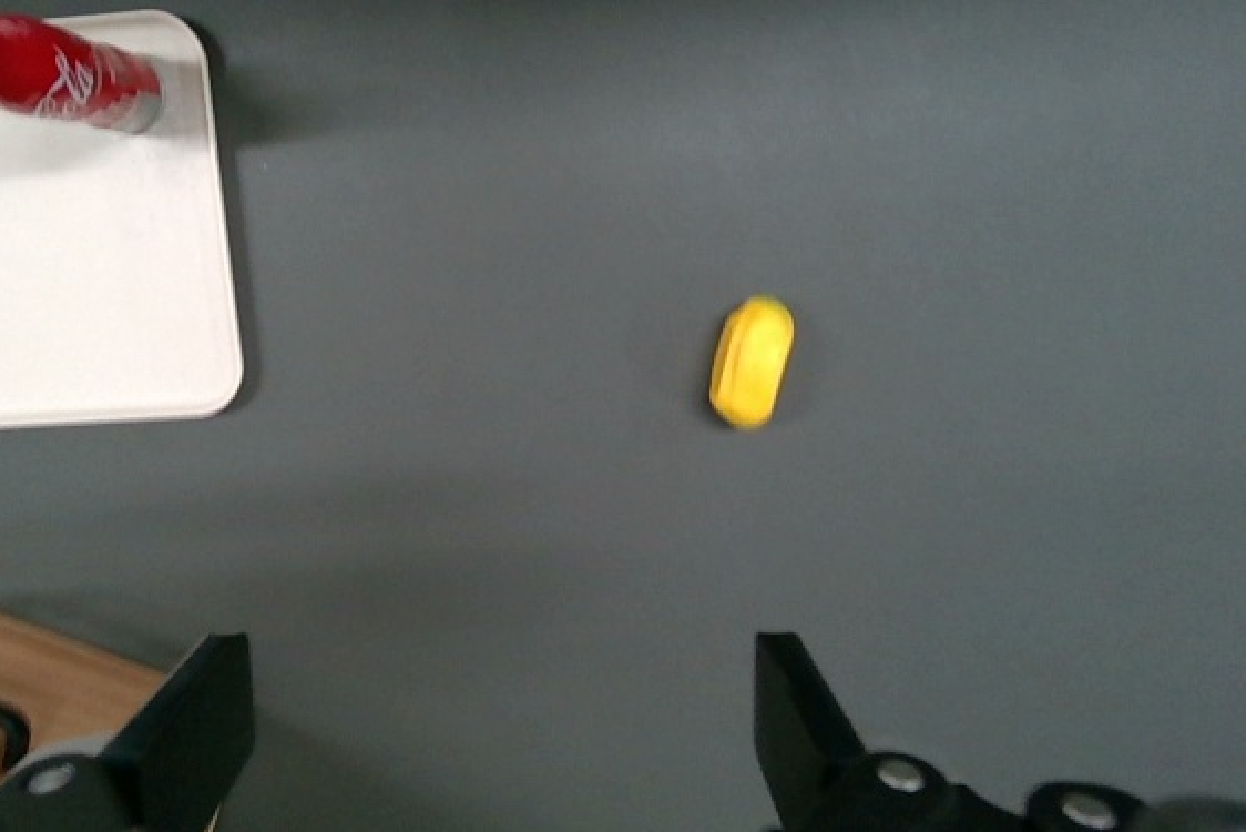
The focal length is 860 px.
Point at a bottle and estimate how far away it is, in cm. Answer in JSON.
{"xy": [27, 65], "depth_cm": 41.6}
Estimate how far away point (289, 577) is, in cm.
61.1
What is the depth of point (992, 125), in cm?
54.9
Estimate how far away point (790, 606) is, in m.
0.602
